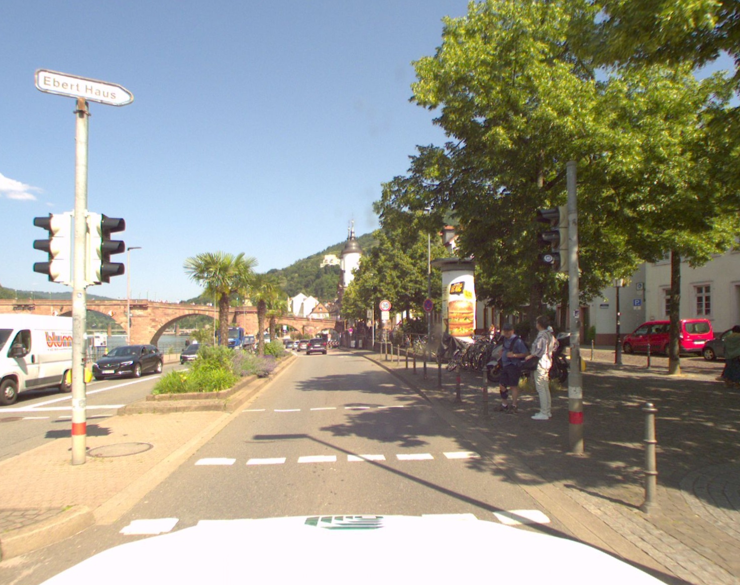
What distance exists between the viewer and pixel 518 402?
32.4ft

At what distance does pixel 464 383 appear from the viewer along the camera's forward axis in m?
12.6

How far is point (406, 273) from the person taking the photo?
3418 centimetres

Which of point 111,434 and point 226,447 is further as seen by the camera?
point 111,434

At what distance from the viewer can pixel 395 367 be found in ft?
62.0

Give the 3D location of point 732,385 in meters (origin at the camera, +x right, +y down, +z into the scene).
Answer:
(8.94, 2.33, 12.54)

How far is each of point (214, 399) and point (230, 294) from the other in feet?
19.6

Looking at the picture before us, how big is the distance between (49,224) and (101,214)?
60cm

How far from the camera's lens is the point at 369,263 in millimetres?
51008

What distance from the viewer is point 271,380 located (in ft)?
53.4

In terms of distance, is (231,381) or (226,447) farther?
(231,381)

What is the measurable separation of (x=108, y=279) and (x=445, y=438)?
4.98 metres

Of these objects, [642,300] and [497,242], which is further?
[642,300]

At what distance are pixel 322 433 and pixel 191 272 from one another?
32.5 ft

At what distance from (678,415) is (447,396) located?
4187 millimetres

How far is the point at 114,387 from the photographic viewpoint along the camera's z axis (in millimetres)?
15098

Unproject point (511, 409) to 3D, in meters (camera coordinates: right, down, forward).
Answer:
(2.55, 2.13, 8.94)

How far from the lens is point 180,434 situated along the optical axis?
23.5 ft

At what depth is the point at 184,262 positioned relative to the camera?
14.9 m

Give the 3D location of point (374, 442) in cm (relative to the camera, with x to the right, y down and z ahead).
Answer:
(4, 207, 659)

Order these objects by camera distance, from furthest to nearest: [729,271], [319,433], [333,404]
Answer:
[729,271]
[333,404]
[319,433]

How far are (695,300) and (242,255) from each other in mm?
26574

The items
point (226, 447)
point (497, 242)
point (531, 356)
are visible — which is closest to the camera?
point (226, 447)
